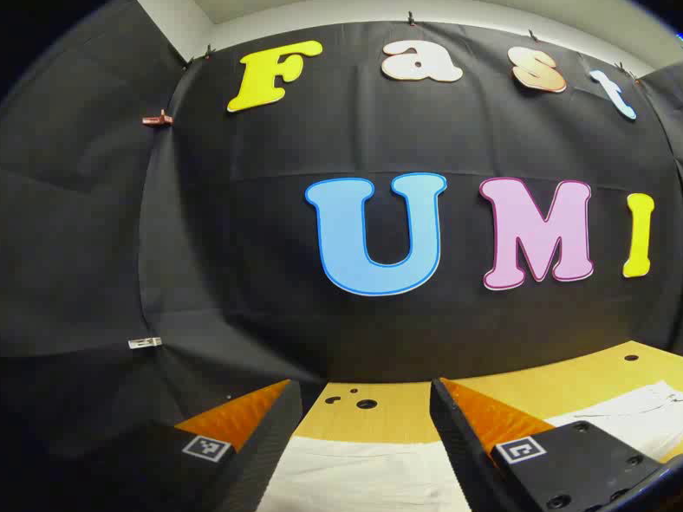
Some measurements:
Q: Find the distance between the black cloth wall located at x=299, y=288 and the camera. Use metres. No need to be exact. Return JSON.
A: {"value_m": 0.64}
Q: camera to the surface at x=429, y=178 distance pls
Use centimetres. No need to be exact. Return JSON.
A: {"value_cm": 57}
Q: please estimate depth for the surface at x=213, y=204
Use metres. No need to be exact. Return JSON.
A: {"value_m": 0.65}
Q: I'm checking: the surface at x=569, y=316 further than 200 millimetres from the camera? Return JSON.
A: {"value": true}
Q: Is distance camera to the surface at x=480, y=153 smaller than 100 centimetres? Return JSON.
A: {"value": true}
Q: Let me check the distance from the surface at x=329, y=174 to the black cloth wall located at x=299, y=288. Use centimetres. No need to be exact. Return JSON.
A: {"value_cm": 30}
